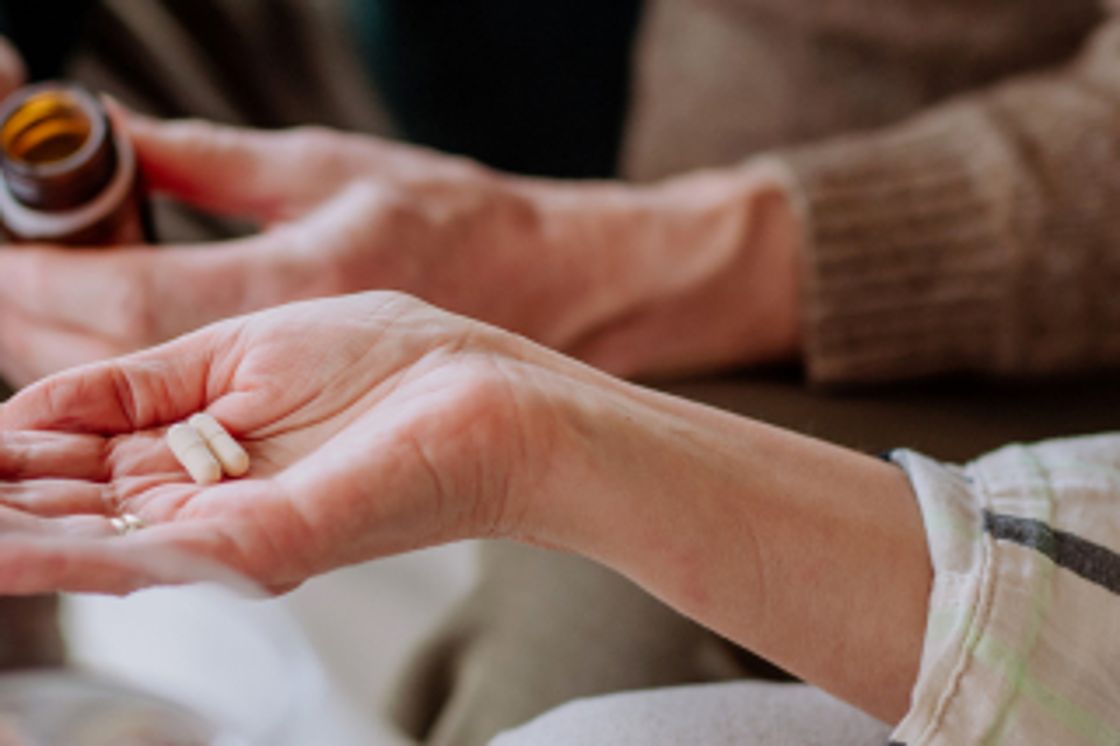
Can you tell how far the plaid shirt cuff is from the camera?
Answer: approx. 597 millimeters
How much more remote from the camera is the spot at pixel (484, 131) than the medicine bottle at (64, 173)?
Answer: approx. 265 millimeters
Tell me how far into the scene the spot at pixel (918, 194) sits, measured from the camera.
Answer: approx. 800 millimeters
Tell me the distance from the viewpoint to the spot at pixel (614, 260).
Answer: approx. 803 millimeters
Next, the distance between the plaid shirt cuff at (1020, 681) and the medicine bottle at (64, 173).
Answer: approx. 322 millimeters
How much distance separates the camera from the spot at pixel (617, 243)?
Answer: approx. 804 millimeters
